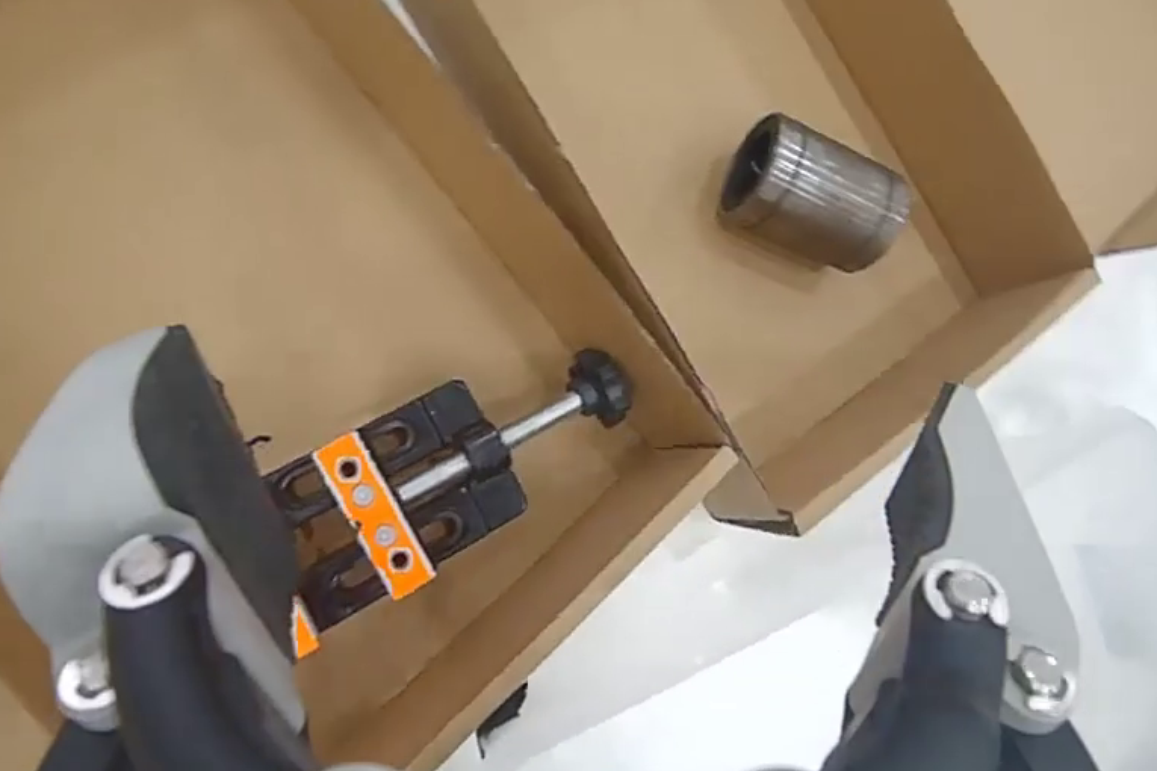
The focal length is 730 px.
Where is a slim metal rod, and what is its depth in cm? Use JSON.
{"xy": [563, 408], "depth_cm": 28.4}
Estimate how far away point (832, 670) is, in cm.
33.5
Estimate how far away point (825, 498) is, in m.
0.268
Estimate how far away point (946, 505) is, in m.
0.096
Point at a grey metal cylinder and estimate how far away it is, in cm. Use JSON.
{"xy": [825, 203], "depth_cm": 31.3}
